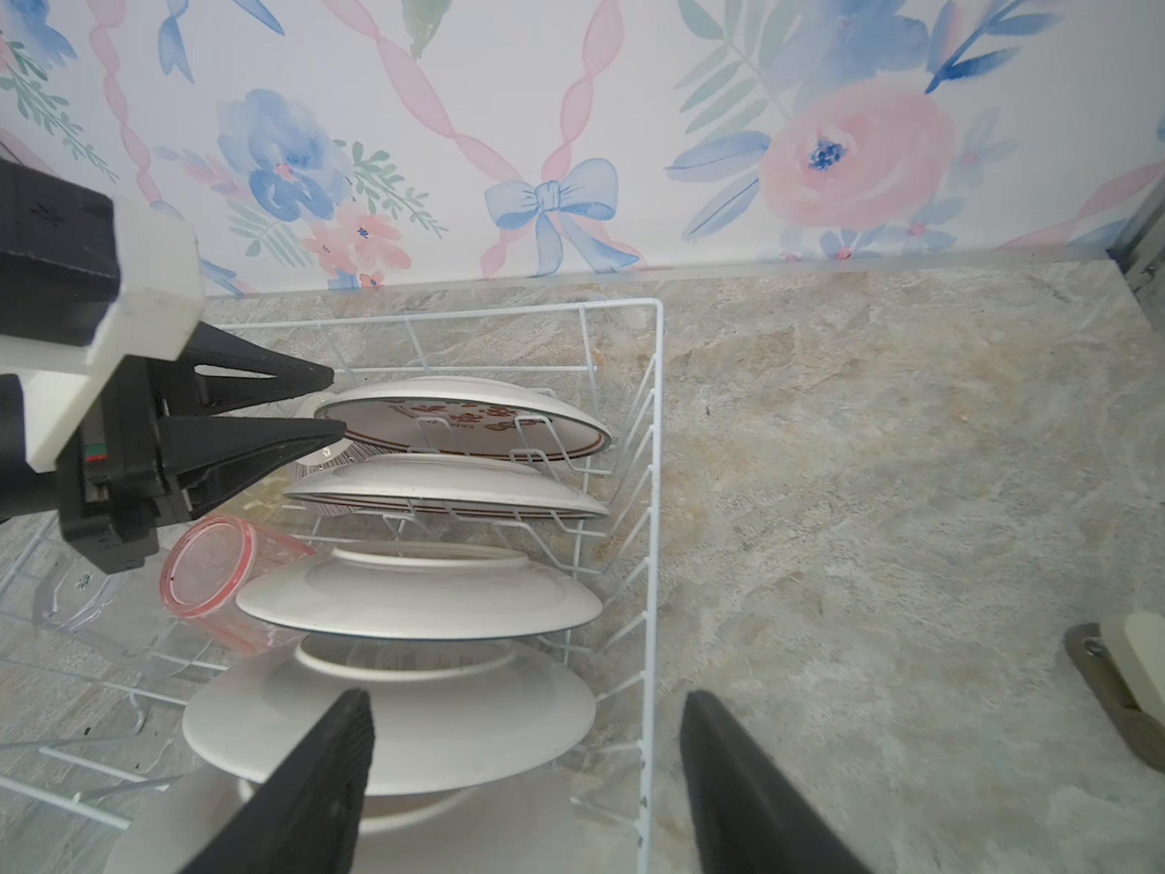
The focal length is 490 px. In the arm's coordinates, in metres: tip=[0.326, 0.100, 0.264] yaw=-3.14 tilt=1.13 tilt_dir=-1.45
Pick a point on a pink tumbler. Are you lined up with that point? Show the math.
Pink tumbler: pixel (225, 550)
Spot straight below the gripper: (620, 794)
Error right in the picture: about -0.228 m
Error up in the picture: about 0.120 m
Picture right, in the arm's axes = (cos(yaw), sin(yaw)) = (cos(-3.14), sin(-3.14)) = (-1.000, -0.002)
Picture up, in the arm's axes = (-sin(yaw), cos(yaw)) = (0.002, -1.000)
Move = error right * picture right + error up * picture up = -0.228 * (-1.000, -0.002) + 0.120 * (0.002, -1.000) = (0.228, -0.120) m
Target = tip + move = (0.326, 0.100) + (0.228, -0.120) = (0.554, -0.020) m
Distance to move = sqrt(0.228^2 + (-0.120)^2) = 0.258 m
Lined up (within 0.02 m)? 0.258 >= 0.02, so no
